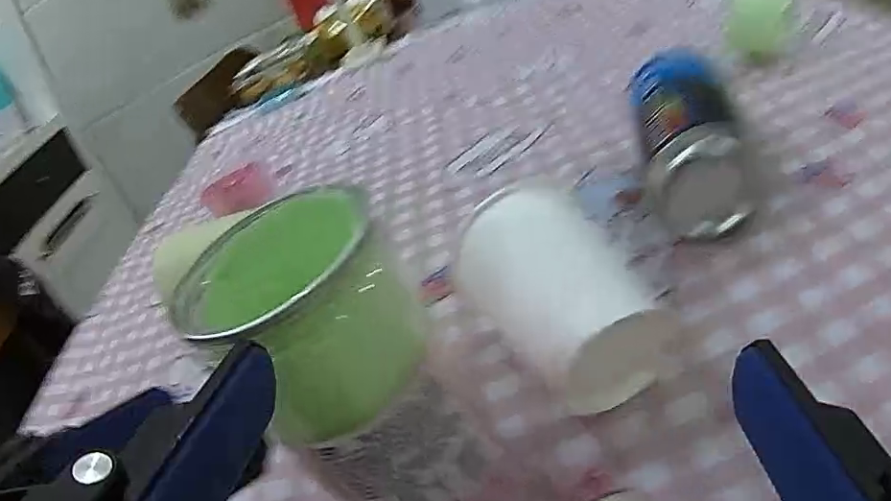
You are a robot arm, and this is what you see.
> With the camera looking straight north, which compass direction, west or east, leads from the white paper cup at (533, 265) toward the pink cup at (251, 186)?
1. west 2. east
1. west
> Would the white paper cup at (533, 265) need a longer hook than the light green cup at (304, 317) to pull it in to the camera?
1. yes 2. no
1. yes
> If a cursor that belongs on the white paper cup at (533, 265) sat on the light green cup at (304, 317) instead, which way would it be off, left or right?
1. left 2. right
1. left
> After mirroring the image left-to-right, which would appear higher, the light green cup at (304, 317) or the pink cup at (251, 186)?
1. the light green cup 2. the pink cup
2. the pink cup
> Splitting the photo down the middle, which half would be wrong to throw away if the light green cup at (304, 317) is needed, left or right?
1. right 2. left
2. left
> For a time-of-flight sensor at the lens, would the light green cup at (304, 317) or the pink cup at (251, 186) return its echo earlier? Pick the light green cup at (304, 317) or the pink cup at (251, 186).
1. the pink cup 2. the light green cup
2. the light green cup
